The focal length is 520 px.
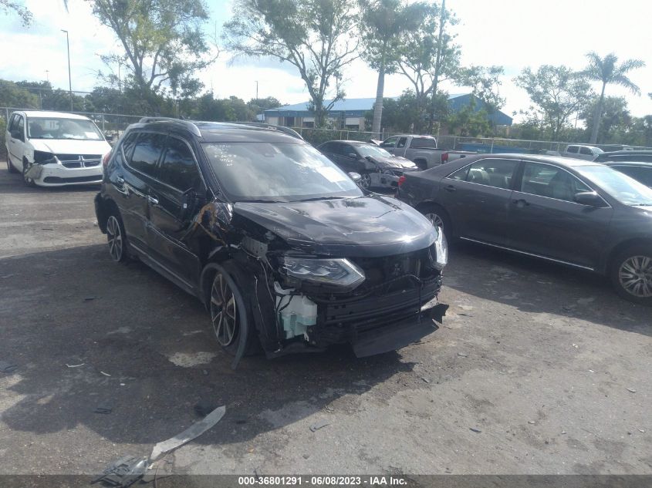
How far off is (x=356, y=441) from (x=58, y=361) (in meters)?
2.52

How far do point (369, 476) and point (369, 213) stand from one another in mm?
2281

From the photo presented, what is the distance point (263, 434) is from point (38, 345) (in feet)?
7.73

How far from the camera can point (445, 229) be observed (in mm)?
8312

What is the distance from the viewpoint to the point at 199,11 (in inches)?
1323

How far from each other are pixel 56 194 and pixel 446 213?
9587 mm

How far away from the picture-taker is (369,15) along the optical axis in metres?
31.0

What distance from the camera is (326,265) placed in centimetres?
377

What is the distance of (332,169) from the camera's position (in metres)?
5.68

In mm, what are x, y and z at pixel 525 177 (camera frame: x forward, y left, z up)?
(7375, -2822, 937)

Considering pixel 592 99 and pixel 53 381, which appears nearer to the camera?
pixel 53 381

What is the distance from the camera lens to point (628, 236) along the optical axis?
6152mm

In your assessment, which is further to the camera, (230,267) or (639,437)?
(230,267)

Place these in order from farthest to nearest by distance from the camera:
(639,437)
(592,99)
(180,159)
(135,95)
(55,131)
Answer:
(592,99) → (135,95) → (55,131) → (180,159) → (639,437)

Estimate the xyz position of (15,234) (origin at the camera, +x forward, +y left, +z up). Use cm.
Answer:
(835, 496, 15)

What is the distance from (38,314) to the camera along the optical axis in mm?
5117

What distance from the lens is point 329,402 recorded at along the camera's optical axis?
12.3 feet

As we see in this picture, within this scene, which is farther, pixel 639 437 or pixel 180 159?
pixel 180 159

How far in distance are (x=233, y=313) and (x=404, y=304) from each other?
1.38 metres

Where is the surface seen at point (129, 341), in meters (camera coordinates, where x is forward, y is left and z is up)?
(4.61, 1.74, -0.86)

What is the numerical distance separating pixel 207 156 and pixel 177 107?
31.0 metres

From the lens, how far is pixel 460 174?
26.9 feet

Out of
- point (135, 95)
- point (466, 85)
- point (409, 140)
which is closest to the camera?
point (409, 140)
